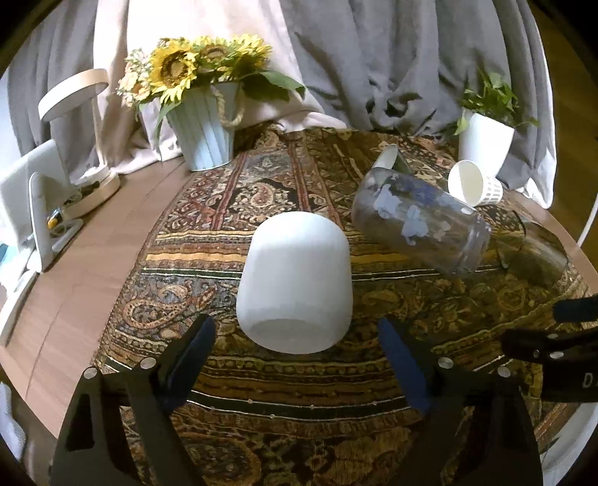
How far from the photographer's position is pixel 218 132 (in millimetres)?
354

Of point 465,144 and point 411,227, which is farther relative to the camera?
point 465,144

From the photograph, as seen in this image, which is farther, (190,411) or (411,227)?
(411,227)

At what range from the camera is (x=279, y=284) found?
106 mm

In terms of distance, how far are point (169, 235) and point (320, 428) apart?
24.2cm

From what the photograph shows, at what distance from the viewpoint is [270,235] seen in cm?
12.8

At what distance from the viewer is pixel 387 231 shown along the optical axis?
0.590 ft

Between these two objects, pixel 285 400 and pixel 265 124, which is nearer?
pixel 285 400

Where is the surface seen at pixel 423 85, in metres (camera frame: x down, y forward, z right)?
(-0.365, 0.339, 0.275)

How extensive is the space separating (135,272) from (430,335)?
0.885 feet

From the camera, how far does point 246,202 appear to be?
0.285m

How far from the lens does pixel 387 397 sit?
0.360 feet

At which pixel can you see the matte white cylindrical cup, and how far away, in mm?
[296, 284], 105 mm

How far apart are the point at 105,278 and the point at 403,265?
0.306 meters

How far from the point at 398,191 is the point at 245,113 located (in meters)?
0.427

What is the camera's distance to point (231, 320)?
0.511ft

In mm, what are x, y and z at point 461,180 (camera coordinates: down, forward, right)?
(-111, 270, 249)

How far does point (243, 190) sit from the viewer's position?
0.308 m
